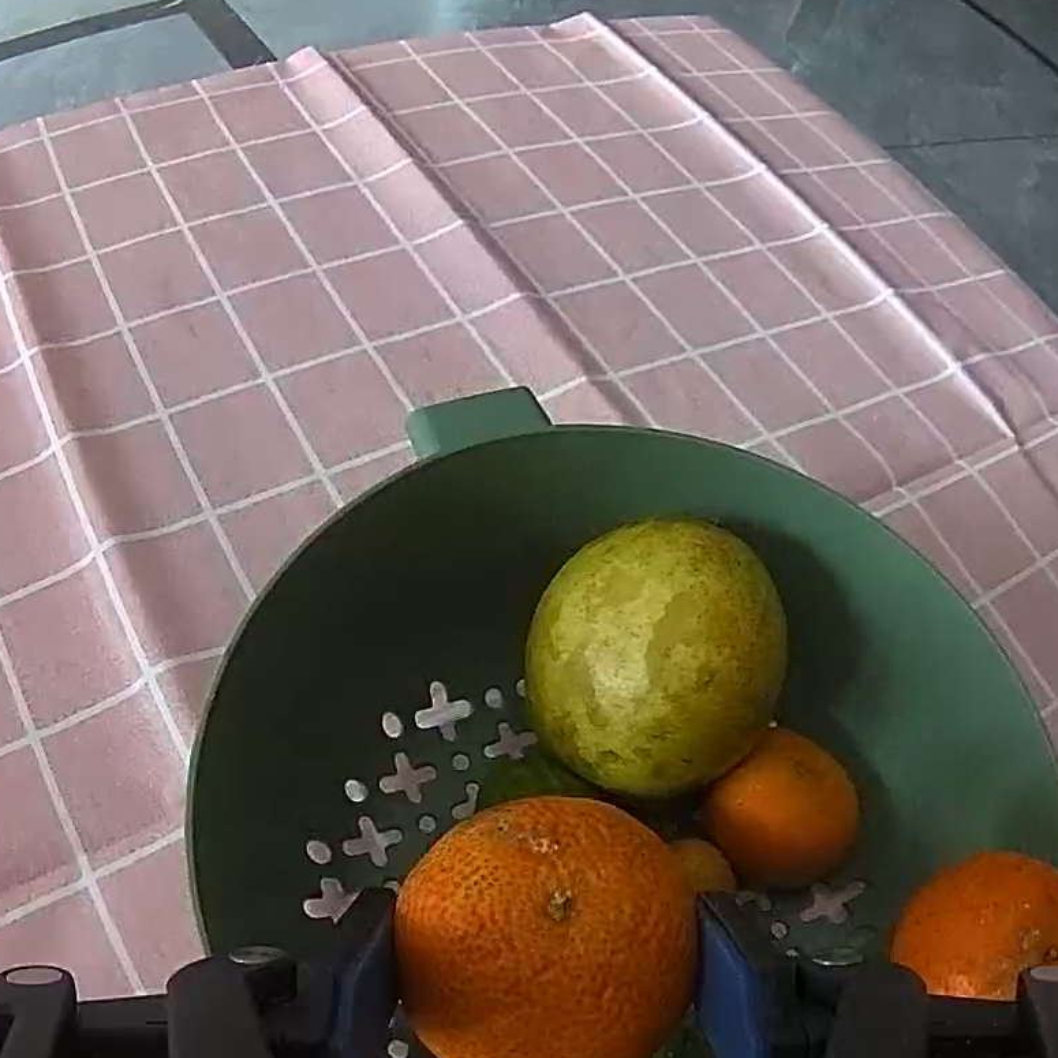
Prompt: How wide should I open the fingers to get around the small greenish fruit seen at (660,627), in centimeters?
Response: About 6 cm.

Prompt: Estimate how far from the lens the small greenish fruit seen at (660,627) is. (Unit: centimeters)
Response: About 23 cm.

